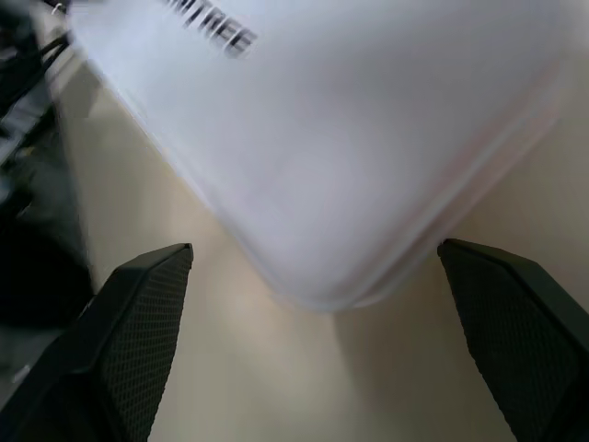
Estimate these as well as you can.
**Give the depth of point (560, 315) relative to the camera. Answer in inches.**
Close to 2.4 in.

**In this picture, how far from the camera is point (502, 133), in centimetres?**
Close to 8.0 cm.

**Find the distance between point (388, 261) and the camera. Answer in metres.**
0.088 m, roughly.

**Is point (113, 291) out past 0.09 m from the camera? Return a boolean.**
False

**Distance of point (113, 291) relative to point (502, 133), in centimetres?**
My estimate is 8.7 cm.

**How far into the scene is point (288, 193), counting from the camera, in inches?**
3.9 in.

